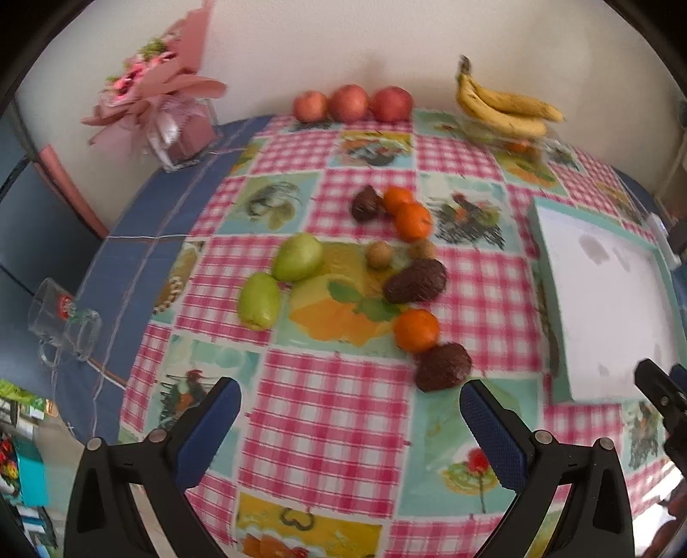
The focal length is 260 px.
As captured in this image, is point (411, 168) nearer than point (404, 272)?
No

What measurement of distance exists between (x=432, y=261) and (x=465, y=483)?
0.581 ft

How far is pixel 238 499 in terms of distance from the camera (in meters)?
0.152

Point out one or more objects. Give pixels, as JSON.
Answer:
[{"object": "glass vase", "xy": [172, 125]}, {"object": "tipped glass mug", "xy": [65, 322]}, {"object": "clear box", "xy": [493, 137]}]

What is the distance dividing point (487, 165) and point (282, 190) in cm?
28.5

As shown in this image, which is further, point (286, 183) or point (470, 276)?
point (286, 183)

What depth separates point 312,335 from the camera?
219 mm

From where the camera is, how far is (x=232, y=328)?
0.752 feet

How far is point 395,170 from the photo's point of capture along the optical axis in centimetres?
30.6

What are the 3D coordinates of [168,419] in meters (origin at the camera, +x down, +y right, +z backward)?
(0.110, -0.169, -0.188)

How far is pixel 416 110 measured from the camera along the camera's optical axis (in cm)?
40.9

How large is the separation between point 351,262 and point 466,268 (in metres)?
0.111

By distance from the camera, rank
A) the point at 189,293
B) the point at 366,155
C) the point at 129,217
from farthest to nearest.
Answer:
the point at 129,217, the point at 366,155, the point at 189,293

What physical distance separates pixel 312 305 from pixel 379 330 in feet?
0.206

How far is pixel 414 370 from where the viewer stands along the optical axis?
0.195 meters

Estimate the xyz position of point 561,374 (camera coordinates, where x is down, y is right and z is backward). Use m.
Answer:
(0.058, 0.171, -0.154)

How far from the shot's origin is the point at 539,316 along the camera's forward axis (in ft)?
0.660

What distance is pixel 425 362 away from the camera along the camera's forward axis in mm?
178
